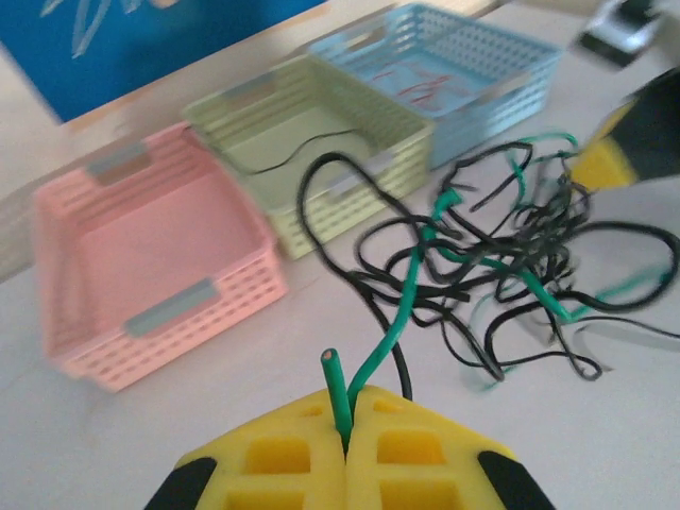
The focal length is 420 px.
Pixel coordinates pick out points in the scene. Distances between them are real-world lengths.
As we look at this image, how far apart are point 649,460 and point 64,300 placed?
50.9 centimetres

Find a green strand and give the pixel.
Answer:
(405, 307)

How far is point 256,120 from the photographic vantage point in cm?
62.8

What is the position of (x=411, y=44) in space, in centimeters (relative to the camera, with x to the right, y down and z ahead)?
(12.1, -35.8, 70.7)

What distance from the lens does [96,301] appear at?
47.1cm

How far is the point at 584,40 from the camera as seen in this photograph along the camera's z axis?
0.296m

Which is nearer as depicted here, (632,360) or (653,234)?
(632,360)

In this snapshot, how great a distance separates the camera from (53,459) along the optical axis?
36.2cm

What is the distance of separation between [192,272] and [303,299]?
141mm

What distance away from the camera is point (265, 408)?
359 millimetres

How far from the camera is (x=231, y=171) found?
45.2 cm

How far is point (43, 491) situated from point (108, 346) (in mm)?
134

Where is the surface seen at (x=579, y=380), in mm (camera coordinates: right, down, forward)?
(189, 100, 327)

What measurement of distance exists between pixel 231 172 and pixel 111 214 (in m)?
0.222

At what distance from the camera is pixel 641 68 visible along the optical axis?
586mm

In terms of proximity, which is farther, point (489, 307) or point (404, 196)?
point (404, 196)

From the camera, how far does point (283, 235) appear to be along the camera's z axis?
1.384ft

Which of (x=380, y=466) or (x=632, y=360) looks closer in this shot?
(x=380, y=466)
